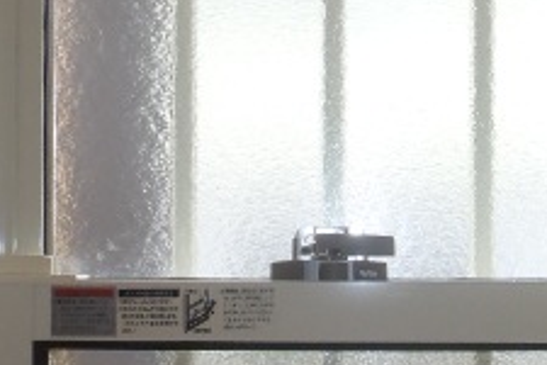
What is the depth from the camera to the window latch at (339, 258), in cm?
96.6
